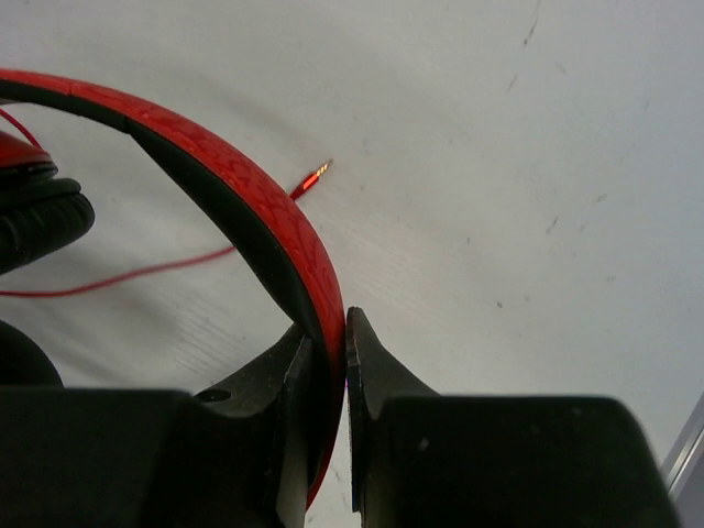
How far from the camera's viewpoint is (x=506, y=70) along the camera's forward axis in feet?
0.980

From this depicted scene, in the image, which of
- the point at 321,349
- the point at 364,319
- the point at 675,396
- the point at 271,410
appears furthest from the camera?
the point at 675,396

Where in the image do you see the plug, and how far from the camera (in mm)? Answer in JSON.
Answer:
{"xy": [319, 171], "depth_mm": 279}

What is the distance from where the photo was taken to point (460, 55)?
29.2 centimetres

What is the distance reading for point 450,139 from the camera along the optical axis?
29.4 centimetres

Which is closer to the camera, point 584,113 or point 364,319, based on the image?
point 364,319

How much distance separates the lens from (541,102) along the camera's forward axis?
0.305 m

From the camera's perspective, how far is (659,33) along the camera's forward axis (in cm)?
31.9

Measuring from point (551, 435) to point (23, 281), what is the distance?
0.303 m

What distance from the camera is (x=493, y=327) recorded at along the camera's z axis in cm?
30.7

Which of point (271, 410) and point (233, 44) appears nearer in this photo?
point (271, 410)

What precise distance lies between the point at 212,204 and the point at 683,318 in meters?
0.378

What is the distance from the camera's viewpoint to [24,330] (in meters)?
0.253

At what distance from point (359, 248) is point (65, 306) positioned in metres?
0.183

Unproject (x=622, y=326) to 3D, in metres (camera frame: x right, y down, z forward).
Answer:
(0.206, 0.042, 0.326)

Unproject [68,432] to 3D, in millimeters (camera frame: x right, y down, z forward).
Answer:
(-22, 12, 32)

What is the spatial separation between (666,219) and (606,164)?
0.067m

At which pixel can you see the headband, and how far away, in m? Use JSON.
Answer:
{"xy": [253, 197], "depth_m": 0.104}

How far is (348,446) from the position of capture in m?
0.292
